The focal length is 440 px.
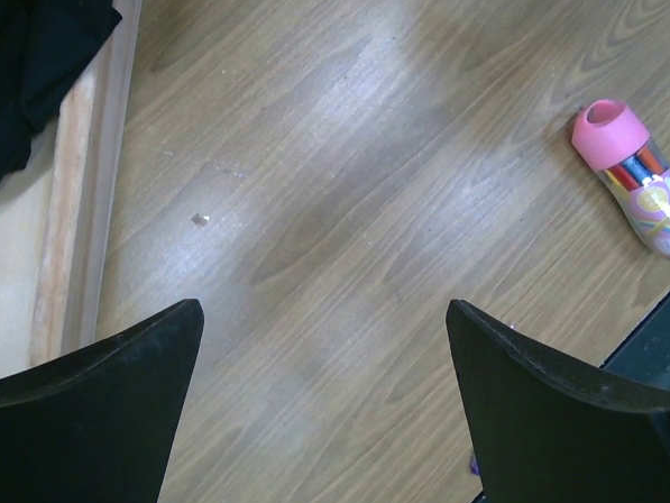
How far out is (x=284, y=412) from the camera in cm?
32.1

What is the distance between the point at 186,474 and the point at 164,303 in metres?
0.12

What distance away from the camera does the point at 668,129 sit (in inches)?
13.72

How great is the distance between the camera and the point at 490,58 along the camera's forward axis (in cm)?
32.5

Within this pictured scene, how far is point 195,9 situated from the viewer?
0.30 m

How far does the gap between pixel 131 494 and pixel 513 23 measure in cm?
36.8

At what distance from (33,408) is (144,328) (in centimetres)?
4.7

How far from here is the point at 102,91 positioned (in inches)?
9.99

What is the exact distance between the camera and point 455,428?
33.9cm

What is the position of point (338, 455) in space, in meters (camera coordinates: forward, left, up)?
(0.328, -0.003, -0.153)

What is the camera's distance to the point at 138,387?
0.345 feet

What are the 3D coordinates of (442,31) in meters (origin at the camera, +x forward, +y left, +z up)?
(0.319, -0.079, 0.161)

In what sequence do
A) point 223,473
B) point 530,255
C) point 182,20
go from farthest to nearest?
1. point 530,255
2. point 223,473
3. point 182,20

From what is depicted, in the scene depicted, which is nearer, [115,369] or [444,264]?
[115,369]

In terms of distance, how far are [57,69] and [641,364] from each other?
0.46 metres

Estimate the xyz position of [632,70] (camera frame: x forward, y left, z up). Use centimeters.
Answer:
(34.1, -23.5, 14.3)

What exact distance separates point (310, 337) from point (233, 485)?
0.12 metres

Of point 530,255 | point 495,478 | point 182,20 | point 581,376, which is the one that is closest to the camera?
point 581,376

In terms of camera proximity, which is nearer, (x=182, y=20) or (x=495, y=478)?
(x=495, y=478)

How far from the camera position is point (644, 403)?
6.4cm

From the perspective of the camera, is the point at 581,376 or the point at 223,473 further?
the point at 223,473

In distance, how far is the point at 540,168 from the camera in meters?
0.34

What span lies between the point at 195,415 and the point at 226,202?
6.02 inches
